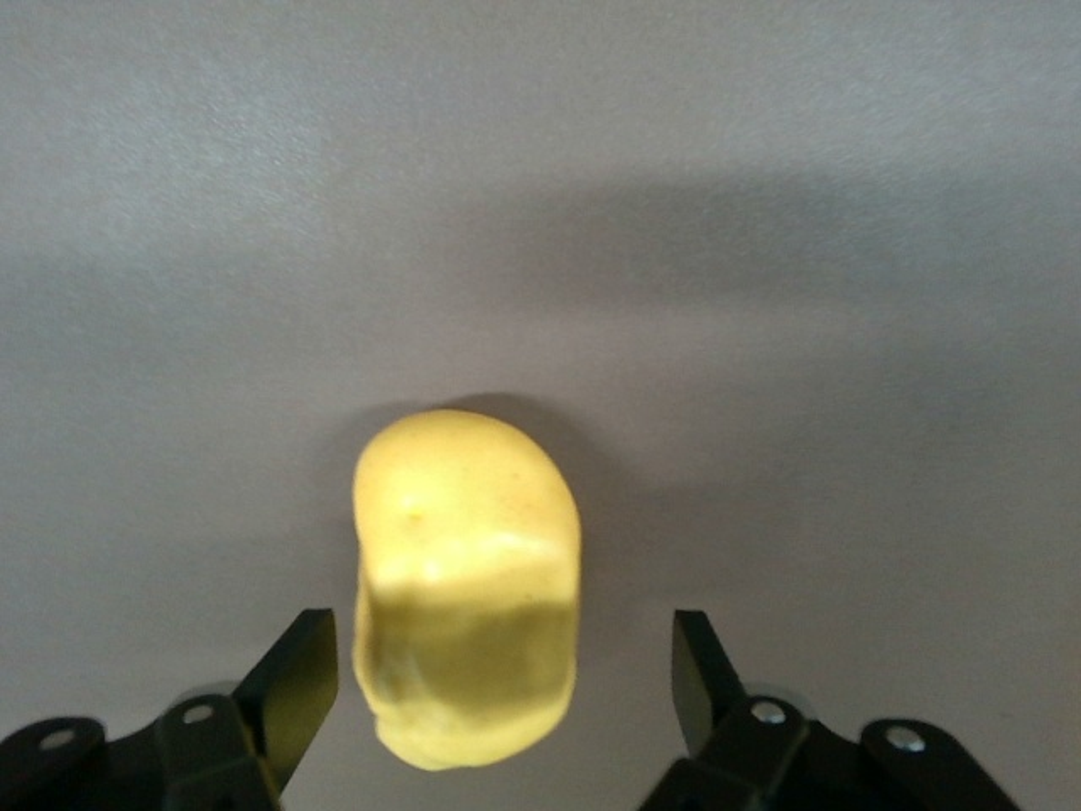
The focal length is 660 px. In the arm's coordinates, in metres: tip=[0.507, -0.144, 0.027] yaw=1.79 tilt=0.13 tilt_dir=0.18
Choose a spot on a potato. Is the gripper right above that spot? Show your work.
Potato: pixel (465, 582)
Spot straight below the gripper: (504, 660)
Offset right in the picture ≈ -0.007 m
Offset up in the picture ≈ 0.029 m
Picture right, in the arm's axes = (cos(yaw), sin(yaw)) = (cos(1.79), sin(1.79)) = (-0.217, 0.976)
Picture up, in the arm's axes = (-sin(yaw), cos(yaw)) = (-0.976, -0.217)
Move = offset right × picture right + offset up × picture up = -0.007 × (-0.217, 0.976) + 0.029 × (-0.976, -0.217) = (-0.027, -0.013) m
Goal = tip + move = (0.507, -0.144) + (-0.027, -0.013) = (0.480, -0.157) m
Distance to move = √((-0.027)² + (-0.013)²) = 0.030 m
Lined up (within 0.02 m)? 0.030 ≥ 0.02, so no
